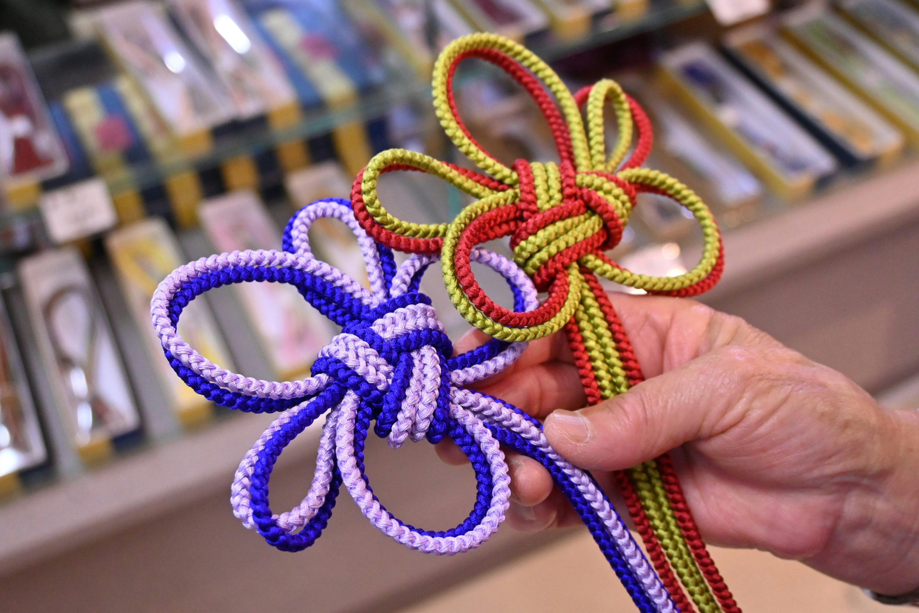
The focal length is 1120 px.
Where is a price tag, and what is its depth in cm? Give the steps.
Location: (77, 210)
Opposite edges: (44, 220), (111, 201)
Span in pixels = sqrt((111 - 44)^2 + (220 - 201)^2) = 70 px
True span: about 4.9 cm
Depth = focal length * true span / span in pixels = 1120 * 4.9 / 70 = 78.4 cm
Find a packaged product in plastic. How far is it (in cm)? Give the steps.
Location: (77, 352)
Opposite edges: (46, 251), (109, 453)
Span in pixels = sqrt((109 - 46)^2 + (453 - 251)^2) = 212 px
True span: about 15.2 cm
Depth = focal length * true span / span in pixels = 1120 * 15.2 / 212 = 80.3 cm
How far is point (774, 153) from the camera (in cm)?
96.3
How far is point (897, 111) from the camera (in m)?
0.980
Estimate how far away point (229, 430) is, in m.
0.779
